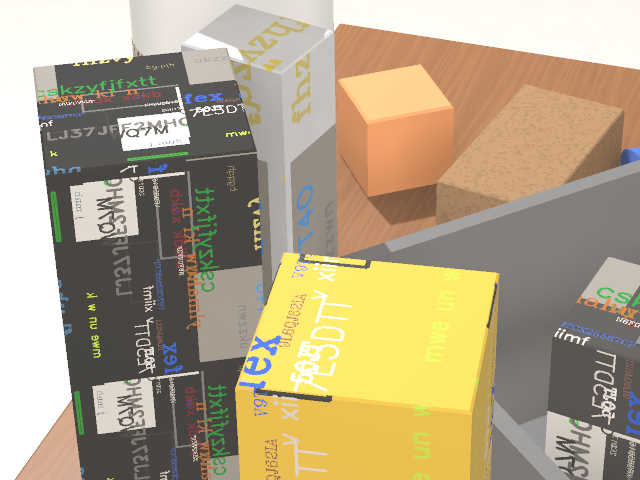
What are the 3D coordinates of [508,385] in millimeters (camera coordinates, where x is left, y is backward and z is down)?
(-85, -865, 66)

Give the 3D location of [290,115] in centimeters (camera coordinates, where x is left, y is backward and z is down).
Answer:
(1.1, -73.5, -4.8)

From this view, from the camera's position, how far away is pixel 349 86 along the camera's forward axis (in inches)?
39.34

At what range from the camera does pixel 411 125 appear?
98.0 centimetres

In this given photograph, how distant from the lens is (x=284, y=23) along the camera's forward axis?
75.1 centimetres

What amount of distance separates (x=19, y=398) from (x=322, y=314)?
132.7 centimetres

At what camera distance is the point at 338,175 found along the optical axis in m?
1.016

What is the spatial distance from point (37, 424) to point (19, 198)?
1.310 ft

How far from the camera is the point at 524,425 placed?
33.16 inches

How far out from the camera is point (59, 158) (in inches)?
26.10

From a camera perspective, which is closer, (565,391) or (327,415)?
(327,415)

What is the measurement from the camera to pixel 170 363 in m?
0.712

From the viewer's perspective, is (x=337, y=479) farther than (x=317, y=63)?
No

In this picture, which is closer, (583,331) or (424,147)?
(583,331)

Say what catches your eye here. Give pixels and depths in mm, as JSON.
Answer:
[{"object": "box", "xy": [153, 257], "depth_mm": 683}]

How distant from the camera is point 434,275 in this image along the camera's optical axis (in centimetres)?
59.9

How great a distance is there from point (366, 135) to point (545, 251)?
14.2 centimetres

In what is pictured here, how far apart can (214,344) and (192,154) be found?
0.083 meters
